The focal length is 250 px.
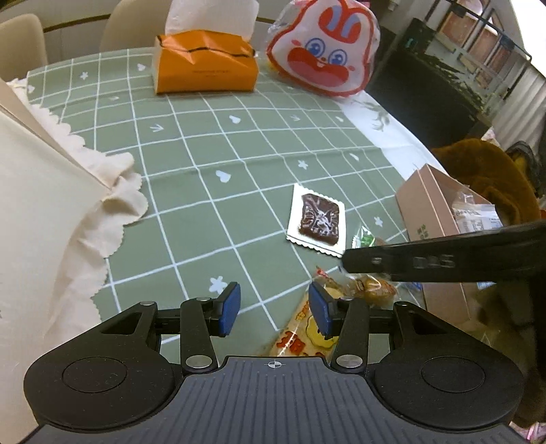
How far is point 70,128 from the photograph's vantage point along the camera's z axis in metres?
0.210

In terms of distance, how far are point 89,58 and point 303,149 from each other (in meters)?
0.380

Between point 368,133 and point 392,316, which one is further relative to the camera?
point 368,133

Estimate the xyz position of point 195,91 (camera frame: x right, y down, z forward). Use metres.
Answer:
(-0.111, -0.193, 0.318)

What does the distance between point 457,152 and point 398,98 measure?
153.9 cm

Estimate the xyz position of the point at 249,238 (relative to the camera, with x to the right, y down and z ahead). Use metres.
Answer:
(-0.020, 0.011, 0.213)

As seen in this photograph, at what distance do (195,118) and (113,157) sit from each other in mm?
119

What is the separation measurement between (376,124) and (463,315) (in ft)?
1.299

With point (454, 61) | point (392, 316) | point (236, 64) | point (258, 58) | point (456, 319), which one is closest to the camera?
point (392, 316)

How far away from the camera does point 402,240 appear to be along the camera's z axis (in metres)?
0.277

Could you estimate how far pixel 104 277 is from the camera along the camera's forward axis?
152 millimetres

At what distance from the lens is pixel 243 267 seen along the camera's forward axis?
196 mm

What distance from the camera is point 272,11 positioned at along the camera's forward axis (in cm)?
91.1

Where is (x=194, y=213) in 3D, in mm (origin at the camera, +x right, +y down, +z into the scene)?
(-67, -11, 209)

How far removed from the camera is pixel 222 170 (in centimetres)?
24.7

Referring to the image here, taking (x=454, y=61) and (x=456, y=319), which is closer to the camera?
(x=456, y=319)

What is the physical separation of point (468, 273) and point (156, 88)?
37.6 centimetres

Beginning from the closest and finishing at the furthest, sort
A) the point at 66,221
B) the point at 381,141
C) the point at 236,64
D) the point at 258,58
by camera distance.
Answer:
the point at 66,221 → the point at 236,64 → the point at 381,141 → the point at 258,58

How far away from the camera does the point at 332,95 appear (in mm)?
445

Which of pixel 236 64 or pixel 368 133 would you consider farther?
pixel 368 133

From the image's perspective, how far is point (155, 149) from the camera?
235mm

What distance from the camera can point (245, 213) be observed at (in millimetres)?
226

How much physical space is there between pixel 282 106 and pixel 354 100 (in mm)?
216
